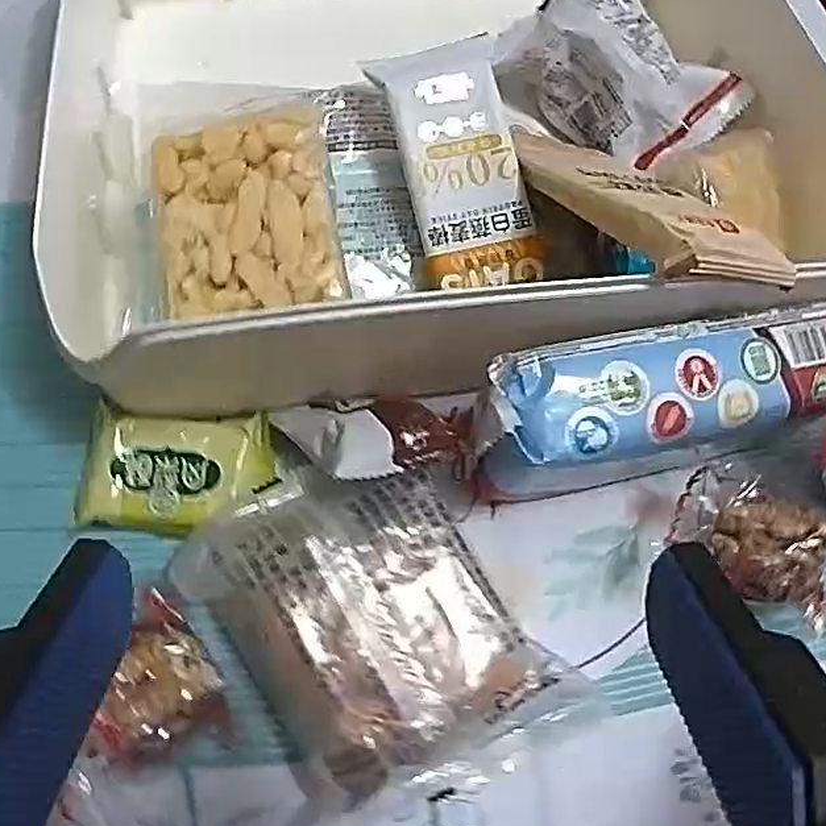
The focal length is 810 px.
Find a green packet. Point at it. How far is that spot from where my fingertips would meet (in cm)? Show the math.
Where the fingertips would meet: at (377, 555), depth ≈ 13.1 cm
Green packet: at (178, 481), depth ≈ 26.9 cm
Forward = object depth - fingertip depth = 26.9 - 13.1 = 13.8 cm
Right of the fingertips ≈ -6.8 cm
Down from the fingertips ≈ 1.2 cm
Distance = √(forward² + right² + down²) = √(13.8² + (-6.8)² + 1.2²) = 15.4 cm
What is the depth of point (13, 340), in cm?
30.1
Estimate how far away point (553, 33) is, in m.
0.351
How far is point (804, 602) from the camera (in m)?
0.277
